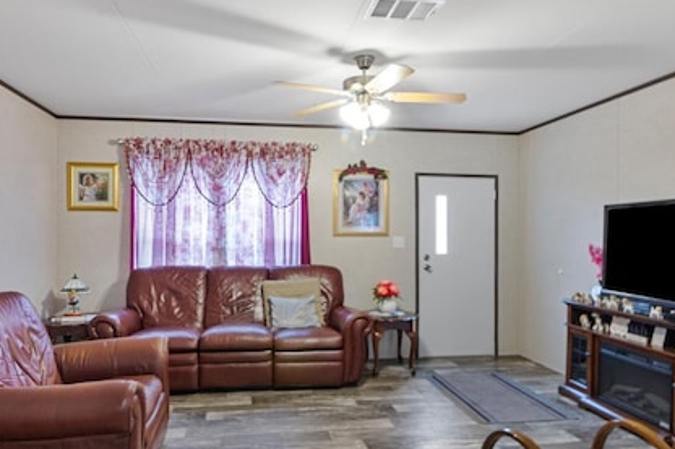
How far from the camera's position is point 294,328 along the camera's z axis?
4.22 meters

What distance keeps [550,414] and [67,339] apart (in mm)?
4096

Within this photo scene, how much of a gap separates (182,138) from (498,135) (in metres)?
3.54

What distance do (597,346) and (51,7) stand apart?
4.32m

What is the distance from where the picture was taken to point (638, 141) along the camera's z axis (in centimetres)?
384

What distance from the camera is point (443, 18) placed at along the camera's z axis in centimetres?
254

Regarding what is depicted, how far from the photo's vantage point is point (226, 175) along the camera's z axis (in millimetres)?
4651

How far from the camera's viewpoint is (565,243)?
4.67 meters

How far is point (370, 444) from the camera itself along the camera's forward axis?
2.97 metres

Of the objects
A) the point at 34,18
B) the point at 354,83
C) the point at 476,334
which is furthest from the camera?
the point at 476,334

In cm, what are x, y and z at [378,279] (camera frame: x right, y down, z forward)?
(43, 60, 511)

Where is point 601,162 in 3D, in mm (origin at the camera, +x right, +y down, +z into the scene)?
(2245, -534, 4215)

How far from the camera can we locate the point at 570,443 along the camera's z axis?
10.3ft

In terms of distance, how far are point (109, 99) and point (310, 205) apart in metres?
2.23

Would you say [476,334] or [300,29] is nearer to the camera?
[300,29]

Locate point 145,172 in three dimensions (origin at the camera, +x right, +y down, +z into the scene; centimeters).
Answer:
(-197, -53, 448)

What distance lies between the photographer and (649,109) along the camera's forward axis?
3.74 m

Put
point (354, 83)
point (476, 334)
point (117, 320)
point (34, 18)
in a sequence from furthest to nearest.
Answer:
point (476, 334) → point (117, 320) → point (354, 83) → point (34, 18)

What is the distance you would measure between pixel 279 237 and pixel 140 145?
171 centimetres

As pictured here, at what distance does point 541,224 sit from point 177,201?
3807mm

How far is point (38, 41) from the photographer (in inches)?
103

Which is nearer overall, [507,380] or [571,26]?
[571,26]
